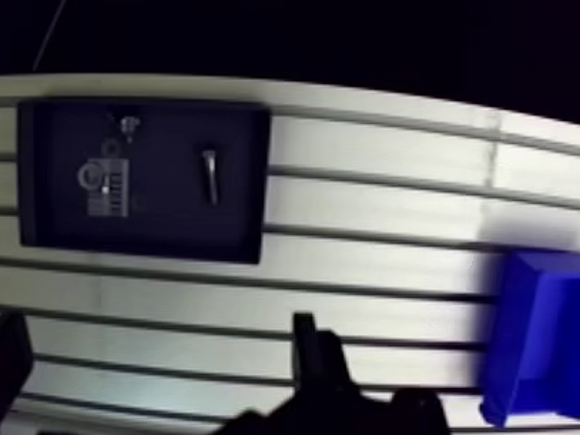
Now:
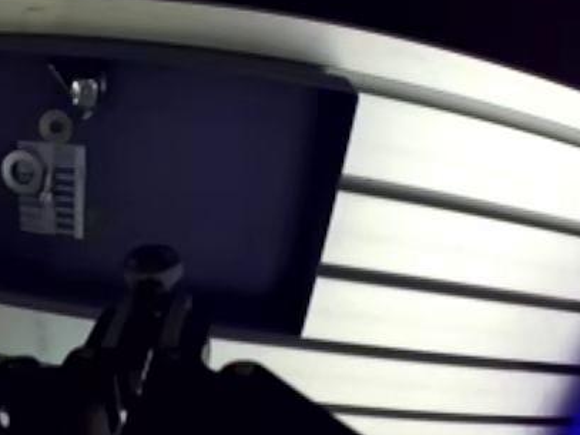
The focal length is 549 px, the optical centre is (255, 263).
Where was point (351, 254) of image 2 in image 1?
[287, 217]
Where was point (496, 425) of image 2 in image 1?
[425, 350]
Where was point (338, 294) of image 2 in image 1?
[282, 245]
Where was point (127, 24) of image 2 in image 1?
[150, 89]
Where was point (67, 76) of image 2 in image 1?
[118, 117]
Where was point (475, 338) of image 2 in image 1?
[386, 273]
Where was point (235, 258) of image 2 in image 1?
[219, 223]
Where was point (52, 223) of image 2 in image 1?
[108, 208]
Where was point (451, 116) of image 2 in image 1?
[336, 123]
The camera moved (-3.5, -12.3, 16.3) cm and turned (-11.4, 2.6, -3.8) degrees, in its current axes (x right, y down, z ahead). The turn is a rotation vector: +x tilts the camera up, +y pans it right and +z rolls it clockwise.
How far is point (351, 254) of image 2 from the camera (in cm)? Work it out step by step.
Match in image 1: (287, 217)
Lens distortion: small
Without the rotation = (287, 217) rotated by (11.4, -2.6, 3.8) degrees = (270, 105)
Disparity in y = 105 - 254 = -149 px
Pixels from centre = 105 - 263 = -158 px
Depth = (focal length * move down - pixels from centre * move ahead) / disparity = (549 * (-12.3) - (-158) * 16.3) / (-149) = (-6752.7 - (-2575.4)) / (-149) = -4177.3 / (-149) = 28.0 cm
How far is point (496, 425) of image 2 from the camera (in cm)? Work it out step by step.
Match in image 1: (425, 350)
Lens distortion: too large to triangulate
Depth ~ 34.7 cm
